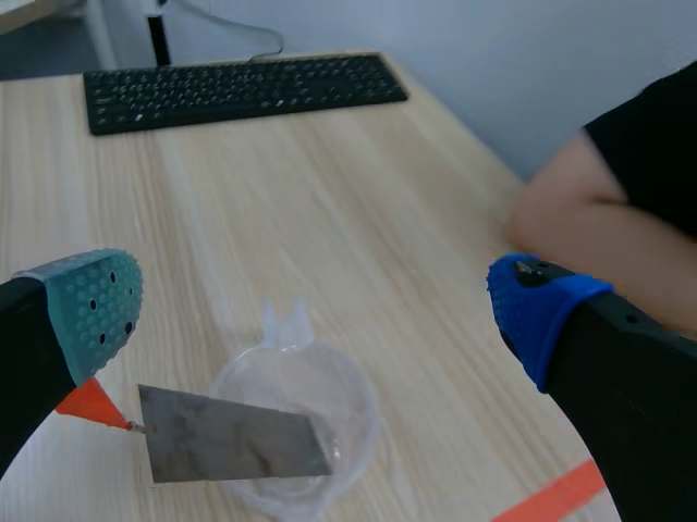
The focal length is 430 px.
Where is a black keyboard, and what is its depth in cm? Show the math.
Location: (163, 97)
Opposite edges: (86, 104), (391, 74)
Apparent size = √((391 - 86)² + (104 - 74)²) = 306 px
True size ≈ 41.0 cm
Distance = focal length × true size / apparent size = 430 × 41.0 / 306 = 57.6 cm
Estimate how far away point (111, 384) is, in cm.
30.9
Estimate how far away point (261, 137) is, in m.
0.52
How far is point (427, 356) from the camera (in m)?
0.36
